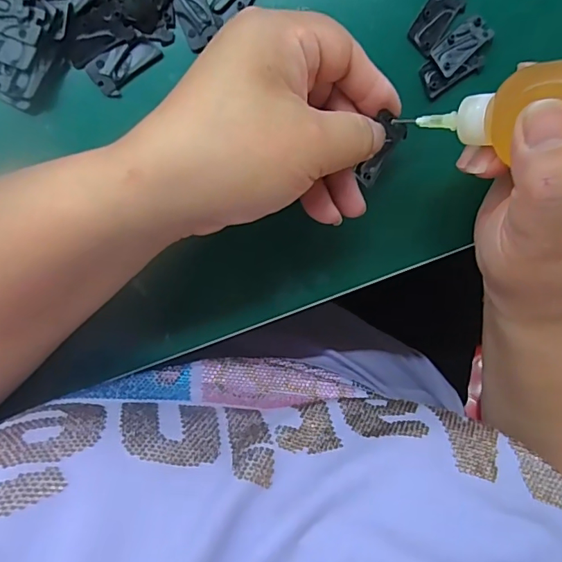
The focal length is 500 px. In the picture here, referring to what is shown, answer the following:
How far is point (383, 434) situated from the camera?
8.30 inches

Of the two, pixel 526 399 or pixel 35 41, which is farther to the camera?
pixel 526 399

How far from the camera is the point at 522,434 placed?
278 mm

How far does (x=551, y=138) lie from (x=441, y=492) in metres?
0.138

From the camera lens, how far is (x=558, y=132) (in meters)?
0.170

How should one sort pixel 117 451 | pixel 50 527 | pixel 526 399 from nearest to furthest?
pixel 50 527 < pixel 117 451 < pixel 526 399

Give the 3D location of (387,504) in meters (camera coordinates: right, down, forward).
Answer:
(0.040, 0.085, 0.188)

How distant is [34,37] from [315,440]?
0.221 m

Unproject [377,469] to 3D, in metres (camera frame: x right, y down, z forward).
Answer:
(0.038, 0.075, 0.198)

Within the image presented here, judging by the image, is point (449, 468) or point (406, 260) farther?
point (406, 260)

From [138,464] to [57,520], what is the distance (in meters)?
0.032

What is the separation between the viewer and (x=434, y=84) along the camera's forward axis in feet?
0.842

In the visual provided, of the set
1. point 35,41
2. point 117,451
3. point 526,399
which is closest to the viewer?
point 117,451

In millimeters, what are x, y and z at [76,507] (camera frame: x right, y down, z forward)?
(-68, 75, 169)

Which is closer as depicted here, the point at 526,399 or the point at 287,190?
the point at 287,190

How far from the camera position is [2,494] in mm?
167

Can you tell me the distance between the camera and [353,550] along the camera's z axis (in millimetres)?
177

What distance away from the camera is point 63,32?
0.777ft

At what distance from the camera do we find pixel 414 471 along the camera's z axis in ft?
0.653

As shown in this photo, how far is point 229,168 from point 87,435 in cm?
11.5

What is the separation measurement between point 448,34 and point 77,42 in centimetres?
18.4

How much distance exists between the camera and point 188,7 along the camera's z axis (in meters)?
0.244

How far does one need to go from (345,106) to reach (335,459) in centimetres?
15.8
